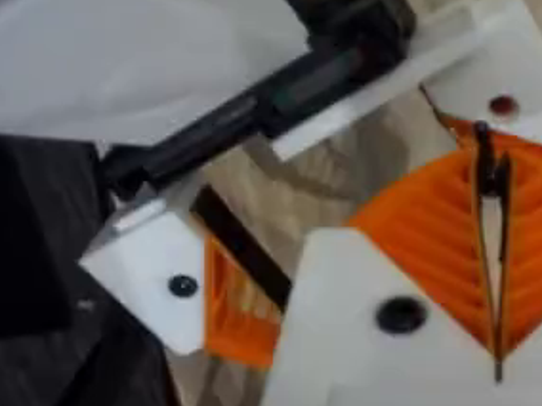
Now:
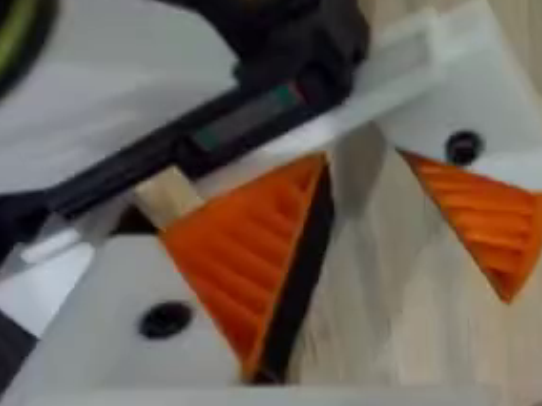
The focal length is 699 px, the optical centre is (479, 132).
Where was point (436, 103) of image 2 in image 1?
[476, 72]
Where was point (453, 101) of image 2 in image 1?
[490, 70]
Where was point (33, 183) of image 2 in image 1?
[135, 131]
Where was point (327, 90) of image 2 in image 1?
[386, 53]
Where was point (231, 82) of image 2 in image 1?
[306, 49]
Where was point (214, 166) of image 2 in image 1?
[289, 127]
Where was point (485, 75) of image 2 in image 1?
[514, 45]
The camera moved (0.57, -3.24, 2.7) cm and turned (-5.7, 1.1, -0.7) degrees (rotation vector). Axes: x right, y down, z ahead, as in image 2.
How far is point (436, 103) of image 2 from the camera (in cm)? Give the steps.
Same point in image 1: (476, 72)
Lens distortion: small
Corrected for the turn = (476, 72) rotated by (5.7, -1.1, 0.7) degrees = (464, 1)
Shift in y = 1 - 103 = -102 px
Pixels from centre = 1 - 132 = -131 px
Depth = (focal length * move down - pixels from centre * move ahead) / shift = (699 * (-3.24) - (-131) * 2.7) / (-102) = (-2264.76 - (-353.7)) / (-102) = -1911.06 / (-102) = 18.7 cm
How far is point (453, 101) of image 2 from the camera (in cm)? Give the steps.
Same point in image 1: (490, 70)
Lens distortion: small
Corrected for the turn = (490, 70) rotated by (5.7, -1.1, 0.7) degrees = (478, -1)
Shift in y = -1 - 101 = -102 px
Pixels from centre = -1 - 132 = -133 px
Depth = (focal length * move down - pixels from centre * move ahead) / shift = (699 * (-3.24) - (-133) * 2.7) / (-102) = (-2264.76 - (-359.1)) / (-102) = -1905.66 / (-102) = 18.7 cm
